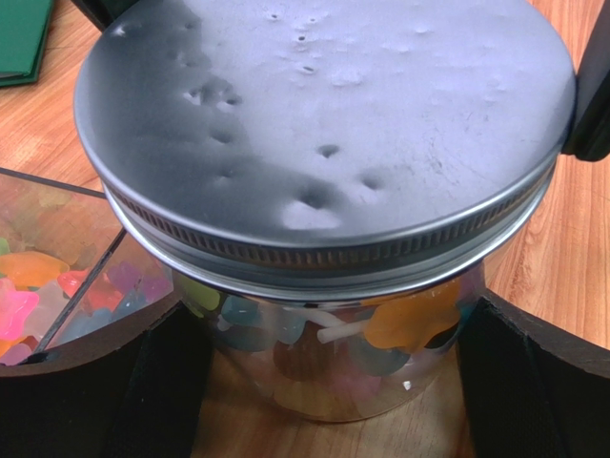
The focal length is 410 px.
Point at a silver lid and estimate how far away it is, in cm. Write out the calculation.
Position in the image: (322, 137)
Endpoints: (85, 149), (559, 149)
Apparent size = 559 − 85 = 474 px
Real size ≈ 6.5 cm
Distance = focal length × real size ÷ apparent size = 410 × 6.5 ÷ 474 = 5.6 cm
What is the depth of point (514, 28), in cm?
7.0
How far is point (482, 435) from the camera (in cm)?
11.5
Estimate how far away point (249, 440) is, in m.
0.125
